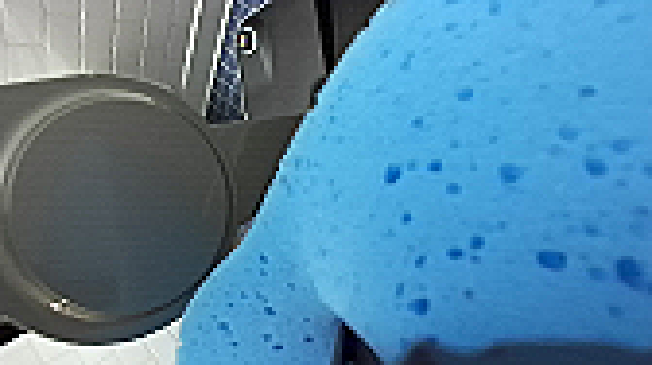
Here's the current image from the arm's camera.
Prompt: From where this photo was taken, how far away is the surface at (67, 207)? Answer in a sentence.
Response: Along the camera's viewing axis, the surface at (67, 207) is 6.1 in out.

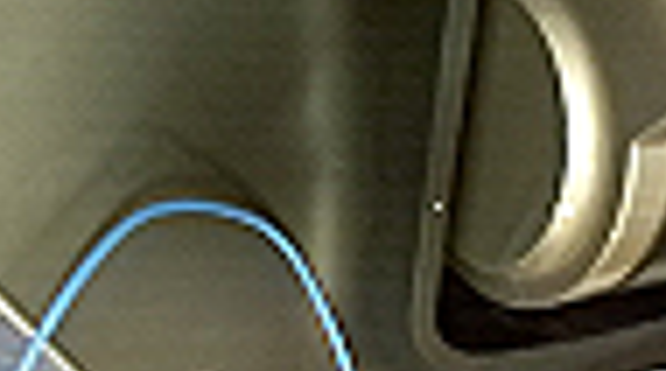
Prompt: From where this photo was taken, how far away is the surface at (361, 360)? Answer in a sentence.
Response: Along the camera's viewing axis, the surface at (361, 360) is 10.3 in out.

